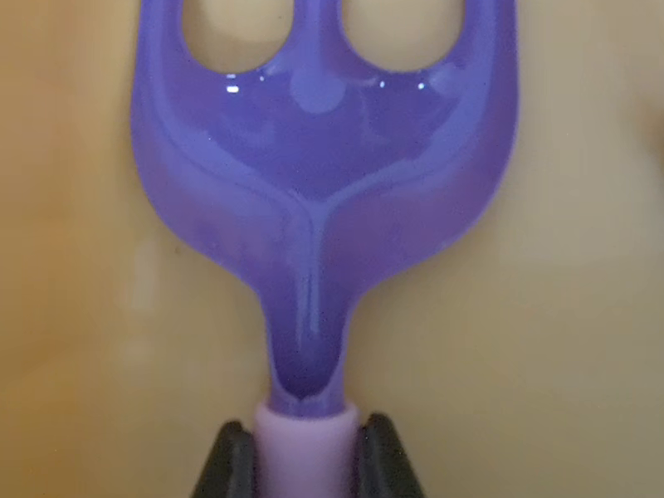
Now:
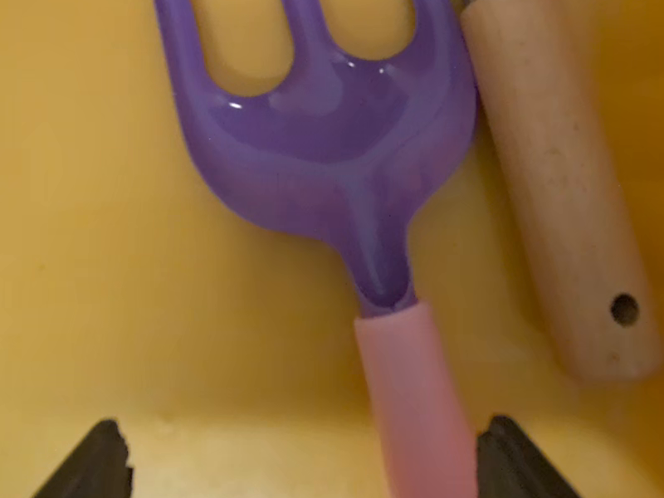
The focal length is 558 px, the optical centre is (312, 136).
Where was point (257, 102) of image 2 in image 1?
out of view
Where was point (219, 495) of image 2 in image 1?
out of view
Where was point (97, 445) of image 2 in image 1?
on the gripper
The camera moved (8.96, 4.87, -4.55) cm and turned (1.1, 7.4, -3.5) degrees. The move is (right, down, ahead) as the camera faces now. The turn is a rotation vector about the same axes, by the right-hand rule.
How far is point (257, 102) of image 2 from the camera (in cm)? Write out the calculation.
In image 1: out of view, so can't triangulate
Depth by eye ≈ 13.3 cm
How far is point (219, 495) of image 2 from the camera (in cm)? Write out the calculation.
In image 1: out of view, so can't triangulate
Depth by eye ≈ 12.9 cm
